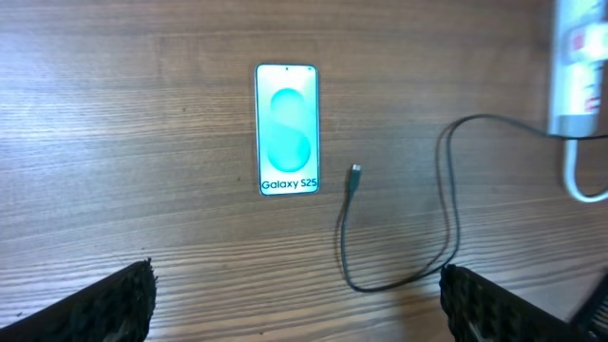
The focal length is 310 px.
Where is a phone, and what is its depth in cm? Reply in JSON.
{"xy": [286, 81], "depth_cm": 34.1}
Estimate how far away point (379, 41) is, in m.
0.372
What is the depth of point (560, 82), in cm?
43.7
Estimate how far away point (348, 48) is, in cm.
36.3
